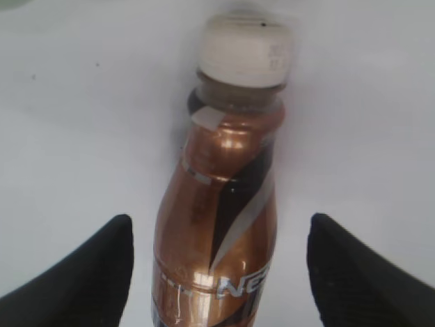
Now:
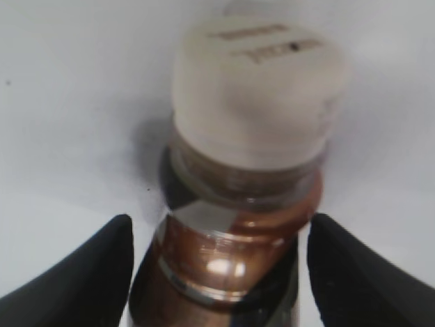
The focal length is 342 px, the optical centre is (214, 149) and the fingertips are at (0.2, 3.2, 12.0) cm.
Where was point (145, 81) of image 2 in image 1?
[184, 56]
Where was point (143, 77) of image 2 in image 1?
[183, 53]
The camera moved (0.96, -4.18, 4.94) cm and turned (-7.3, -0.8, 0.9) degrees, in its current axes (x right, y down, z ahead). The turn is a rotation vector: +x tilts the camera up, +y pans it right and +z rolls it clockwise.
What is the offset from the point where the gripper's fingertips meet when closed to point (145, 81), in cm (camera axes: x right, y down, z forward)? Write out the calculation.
Match in image 1: (184, 56)
Lens distortion: small
Corrected for the turn = (184, 56) rotated by (7.3, 0.8, -0.9) degrees = (186, 8)
Shift in y = 8 − 81 = -73 px
Pixels from centre = 8 − 149 = -141 px
Depth = (focal length × move down − pixels from centre × move ahead) ÷ shift = (342 × (-4.18) − (-141) × 4.94) ÷ (-73) = (-1429.56 − (-696.54)) ÷ (-73) = -733.02 ÷ (-73) = 10.0 cm
Right of the camera = (x − centre x) × depth ÷ focal length = (145 − 214) × 10.0 ÷ 342 = -2.0 cm
Down from the camera = (y − centre y) × depth ÷ focal length = (81 − 149) × 10.0 ÷ 342 = -2.0 cm
From the fingertips = (right, down, depth) − fingertips = (-2.0, -2.0, 10.0) − (0.2, 3.2, 12.0) = (-2.2, -5.2, -2.0) cm
Between the fingers? no
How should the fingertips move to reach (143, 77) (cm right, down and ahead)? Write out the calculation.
Match in image 1: (183, 53)
Lens distortion: small
Corrected for the turn = (183, 53) rotated by (7.3, 0.8, -0.9) degrees = (185, 5)
Shift in y = 5 − 77 = -72 px
Pixels from centre = 5 − 149 = -144 px
Depth = (focal length × move down − pixels from centre × move ahead) ÷ shift = (342 × (-4.18) − (-144) × 4.94) ÷ (-72) = (-1429.56 − (-711.36)) ÷ (-72) = -718.2 ÷ (-72) = 10.0 cm
Right of the camera = (x − centre x) × depth ÷ focal length = (143 − 214) × 10.0 ÷ 342 = -2.1 cm
Down from the camera = (y − centre y) × depth ÷ focal length = (77 − 149) × 10.0 ÷ 342 = -2.1 cm
From the fingertips = (right, down, depth) − fingertips = (-2.1, -2.1, 10.0) − (0.2, 3.2, 12.0) = (-2.3, -5.3, -2.0) cm
Between the fingers? no
